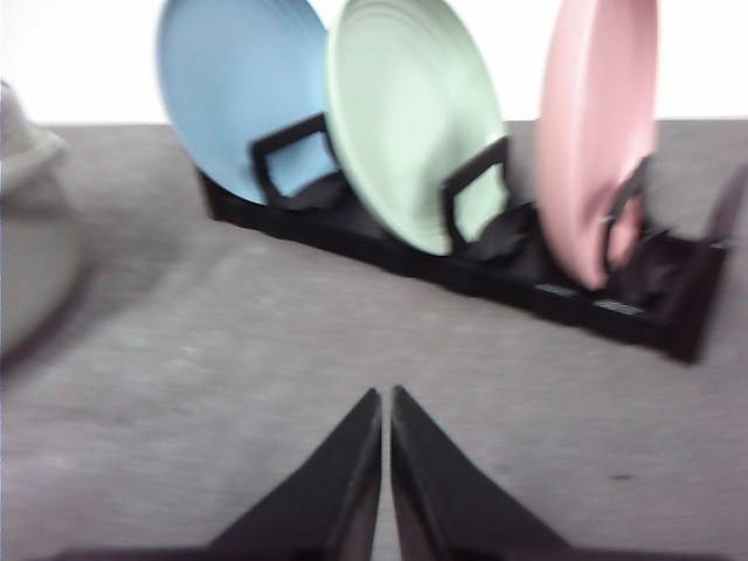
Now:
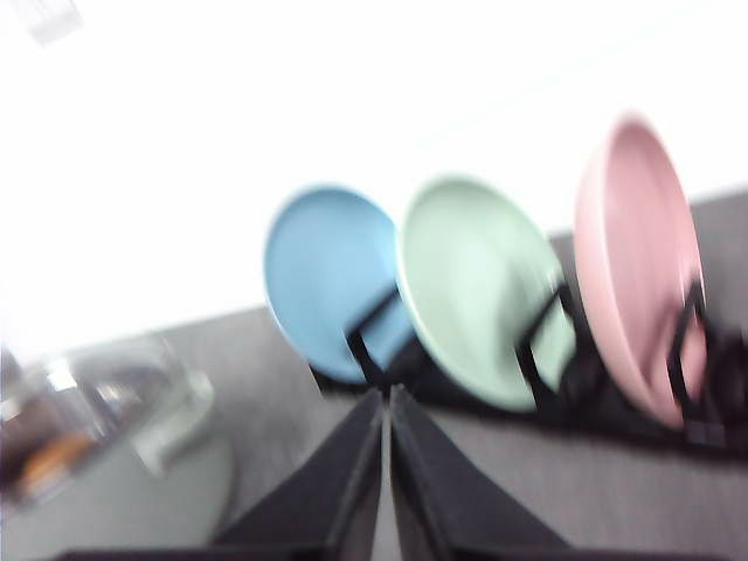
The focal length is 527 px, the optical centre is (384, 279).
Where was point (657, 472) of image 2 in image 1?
[555, 340]
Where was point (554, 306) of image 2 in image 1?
[489, 167]
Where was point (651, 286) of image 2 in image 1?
[600, 157]
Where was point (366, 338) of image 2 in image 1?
[274, 164]
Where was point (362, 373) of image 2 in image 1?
[261, 198]
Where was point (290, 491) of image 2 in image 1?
on the gripper
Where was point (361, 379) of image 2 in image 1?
[259, 205]
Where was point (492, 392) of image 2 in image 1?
[405, 230]
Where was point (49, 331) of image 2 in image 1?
out of view
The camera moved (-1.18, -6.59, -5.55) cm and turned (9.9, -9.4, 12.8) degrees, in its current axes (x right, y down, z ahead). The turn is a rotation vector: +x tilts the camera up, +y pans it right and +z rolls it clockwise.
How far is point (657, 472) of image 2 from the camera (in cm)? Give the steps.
Same point in image 1: (555, 340)
Lens distortion: small
With the camera's turn undone = (555, 340) rotated by (-9.9, 9.4, -12.8) degrees = (685, 388)
Parallax in y = 388 - 472 = -84 px
Pixels from centre = 388 - 279 = 109 px
Depth = (focal length * move down - pixels from centre * move ahead) / parallax = (527 * (-6.59) - 109 * (-5.55)) / (-84) = (-3472.93 - (-604.95)) / (-84) = -2867.98 / (-84) = 34.1 cm
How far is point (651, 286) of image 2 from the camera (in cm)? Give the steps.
Same point in image 1: (600, 157)
Lens distortion: small
With the camera's turn undone = (600, 157) rotated by (-9.9, 9.4, -12.8) degrees = (674, 187)
Parallax in y = 187 - 286 = -99 px
Pixels from centre = 187 - 279 = -92 px
Depth = (focal length * move down - pixels from centre * move ahead) / parallax = (527 * (-6.59) - (-92) * (-5.55)) / (-99) = (-3472.93 - 510.6) / (-99) = -3983.53 / (-99) = 40.2 cm
